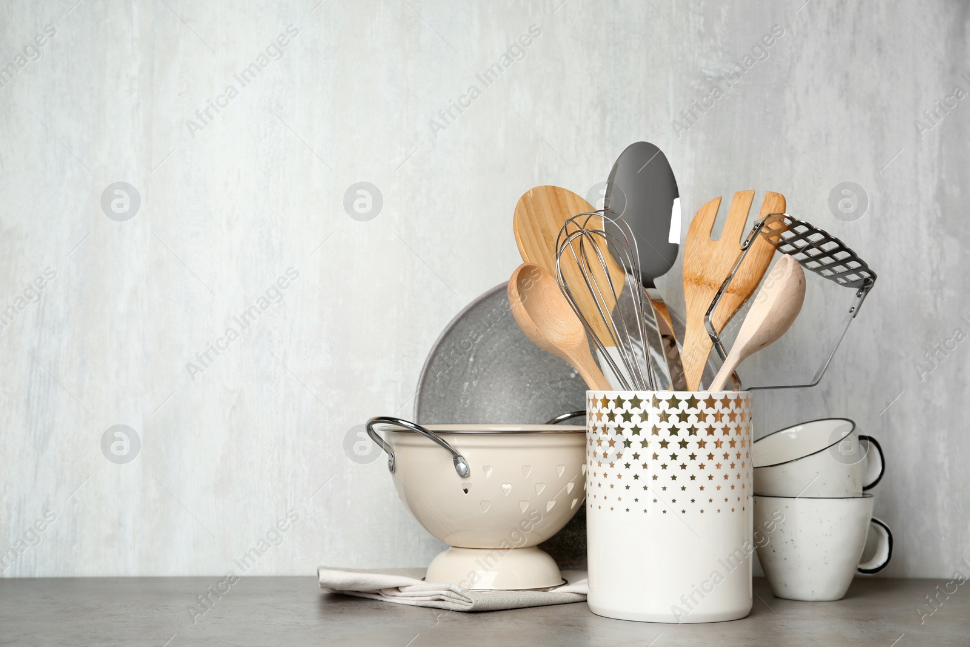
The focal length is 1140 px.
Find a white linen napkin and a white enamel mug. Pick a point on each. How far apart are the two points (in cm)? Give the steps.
White linen napkin: at (444, 593), depth ≈ 84.2 cm
White enamel mug: at (817, 544), depth ≈ 87.7 cm
Difference across the image ≈ 28.8 cm
Depth difference = 87.7 - 84.2 = 3.5 cm
Straight-line distance = √(difference across the image² + depth difference²) = √(28.8² + 3.5²) = 29.0 cm
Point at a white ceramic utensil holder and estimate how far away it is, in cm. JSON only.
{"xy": [669, 506], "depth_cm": 79.9}
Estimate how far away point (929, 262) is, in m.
1.046
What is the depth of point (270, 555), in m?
0.999
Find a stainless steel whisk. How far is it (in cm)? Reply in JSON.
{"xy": [608, 295], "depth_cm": 91.2}
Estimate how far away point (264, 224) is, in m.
1.029
